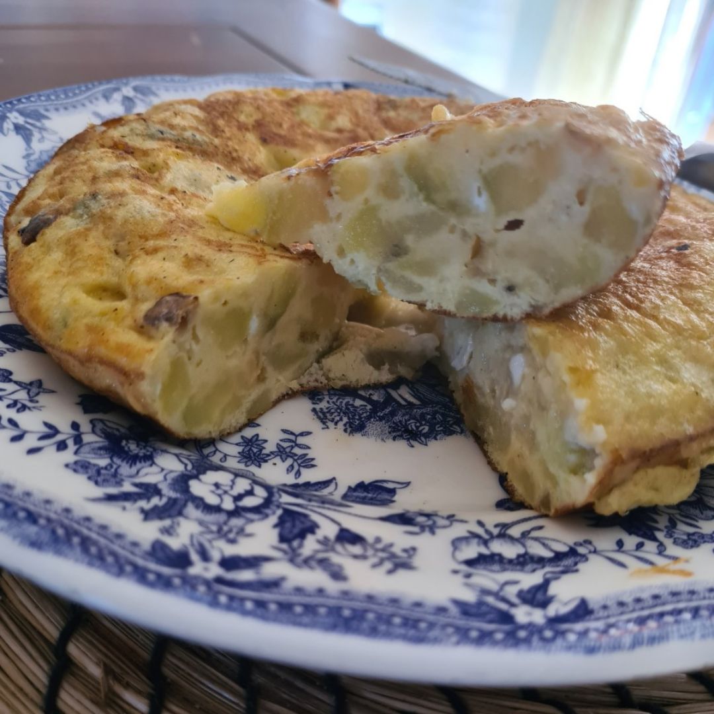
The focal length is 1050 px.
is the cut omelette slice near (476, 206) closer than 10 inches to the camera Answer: Yes
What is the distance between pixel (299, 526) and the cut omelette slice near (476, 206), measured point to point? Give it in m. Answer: 0.077 meters
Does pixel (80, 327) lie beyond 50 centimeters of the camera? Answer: No
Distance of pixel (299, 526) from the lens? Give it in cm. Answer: 18.6 centimeters
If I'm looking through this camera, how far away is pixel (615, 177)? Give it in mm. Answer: 210 millimeters
